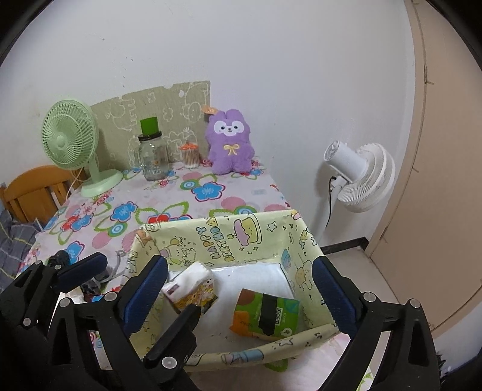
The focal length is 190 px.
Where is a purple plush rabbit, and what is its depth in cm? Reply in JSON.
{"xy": [231, 152], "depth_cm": 51.1}
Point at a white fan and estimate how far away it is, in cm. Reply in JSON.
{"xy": [365, 178], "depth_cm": 53.5}
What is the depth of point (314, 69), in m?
0.504
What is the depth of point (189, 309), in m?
0.096
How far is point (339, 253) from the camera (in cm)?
118.0
